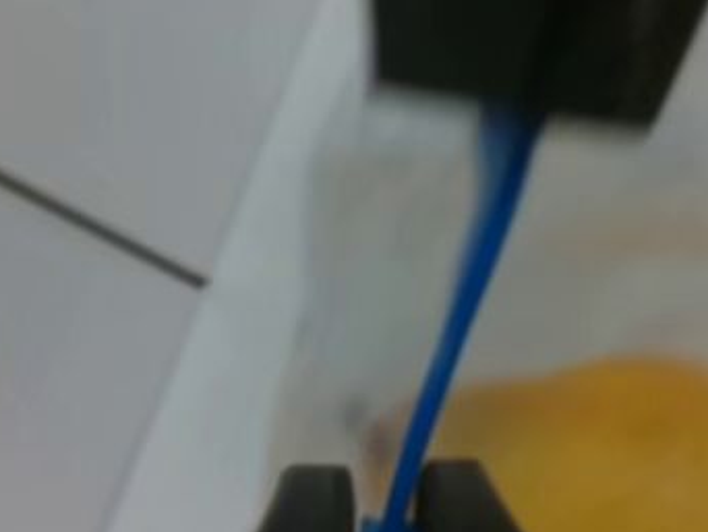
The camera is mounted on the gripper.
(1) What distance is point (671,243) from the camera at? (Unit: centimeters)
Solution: About 33.8 centimeters from the camera.
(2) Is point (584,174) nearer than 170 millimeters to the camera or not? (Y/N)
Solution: N
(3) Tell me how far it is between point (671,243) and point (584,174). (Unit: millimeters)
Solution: Just about 46 millimeters.
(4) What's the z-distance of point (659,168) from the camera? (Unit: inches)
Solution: It's roughly 13.9 inches from the lens.
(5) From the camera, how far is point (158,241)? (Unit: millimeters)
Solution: Its depth is about 511 millimeters.
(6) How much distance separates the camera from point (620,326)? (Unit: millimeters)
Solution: 341 millimeters.
